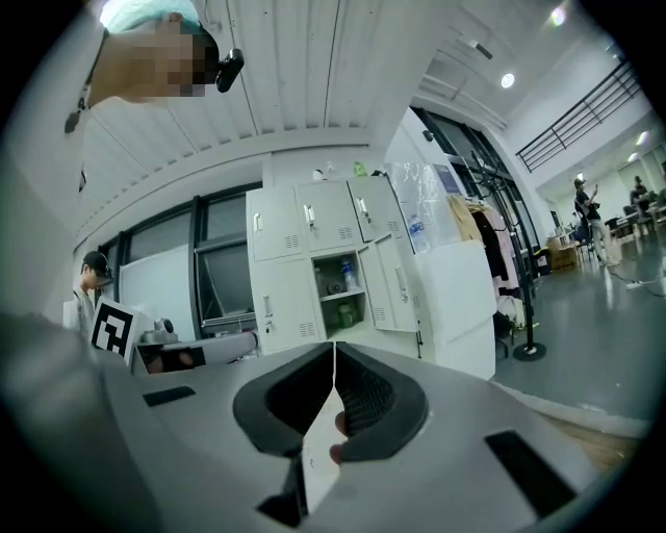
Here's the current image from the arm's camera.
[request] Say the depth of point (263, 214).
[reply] 808 mm
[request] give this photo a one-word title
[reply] gripper
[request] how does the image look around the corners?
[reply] dark, with a fisheye vignette
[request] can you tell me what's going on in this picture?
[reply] a fisheye view from a gripper holding a thin white piece between its dark jaws, with lockers, a clothes rack and a few people in a bright indoor space behind it.
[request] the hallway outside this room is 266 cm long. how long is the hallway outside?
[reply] 266 cm
